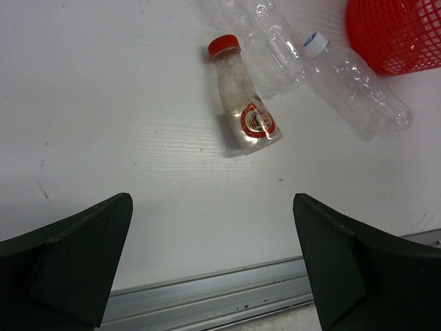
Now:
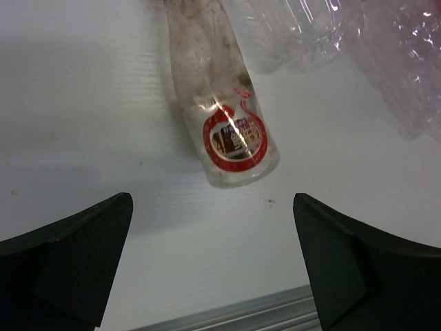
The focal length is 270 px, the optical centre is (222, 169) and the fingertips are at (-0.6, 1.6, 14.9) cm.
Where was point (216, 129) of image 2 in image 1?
[248, 115]
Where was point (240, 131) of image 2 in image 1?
[260, 115]
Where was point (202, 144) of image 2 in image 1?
[240, 127]
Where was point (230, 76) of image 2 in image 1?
[250, 96]
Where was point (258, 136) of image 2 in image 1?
[269, 119]
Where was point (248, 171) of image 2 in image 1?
[266, 137]
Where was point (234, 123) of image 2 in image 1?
[257, 111]
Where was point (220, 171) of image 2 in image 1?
[251, 140]
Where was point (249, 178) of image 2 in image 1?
[268, 142]
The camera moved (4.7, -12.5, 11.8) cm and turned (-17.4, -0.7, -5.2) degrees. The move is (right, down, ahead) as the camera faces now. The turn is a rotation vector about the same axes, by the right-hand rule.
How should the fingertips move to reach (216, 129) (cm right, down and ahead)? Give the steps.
In image 1: (248, 115)
Lens distortion: small
Without the rotation = (248, 115) rotated by (17.4, 0.7, 5.2) degrees = (264, 24)
Parallax in y = 24 - 129 = -105 px
Pixels from centre = 24 - 169 = -145 px
Depth = (focal length * move down - pixels from centre * move ahead) / parallax = (270 * (-12.5) - (-145) * 11.8) / (-105) = (-3375 - (-1711)) / (-105) = -1664 / (-105) = 15.8 cm
Right of the camera = (x - centre x) * depth / focal length = (216 - 222) * 15.8 / 270 = -0.4 cm
Down from the camera = (y - centre y) * depth / focal length = (129 - 169) * 15.8 / 270 = -2.3 cm
Offset = (right, down, depth) - fingertips = (-0.4, -2.3, 15.8) - (-0.6, 1.6, 14.9) = (0.2, -3.9, 0.9) cm
Would the fingertips close on that exact spot? no
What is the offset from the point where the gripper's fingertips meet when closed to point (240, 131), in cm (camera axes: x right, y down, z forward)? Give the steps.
In image 1: (260, 115)
Lens distortion: small
Without the rotation = (260, 115) rotated by (17.4, 0.7, 5.2) degrees = (277, 26)
Parallax in y = 26 - 131 = -105 px
Pixels from centre = 26 - 169 = -143 px
Depth = (focal length * move down - pixels from centre * move ahead) / parallax = (270 * (-12.5) - (-143) * 11.8) / (-105) = (-3375 - (-1687.4)) / (-105) = -1687.6 / (-105) = 16.1 cm
Right of the camera = (x - centre x) * depth / focal length = (240 - 222) * 16.1 / 270 = 1.1 cm
Down from the camera = (y - centre y) * depth / focal length = (131 - 169) * 16.1 / 270 = -2.3 cm
Offset = (right, down, depth) - fingertips = (1.1, -2.3, 16.1) - (-0.6, 1.6, 14.9) = (1.7, -3.9, 1.2) cm
Would the fingertips close on that exact spot? no
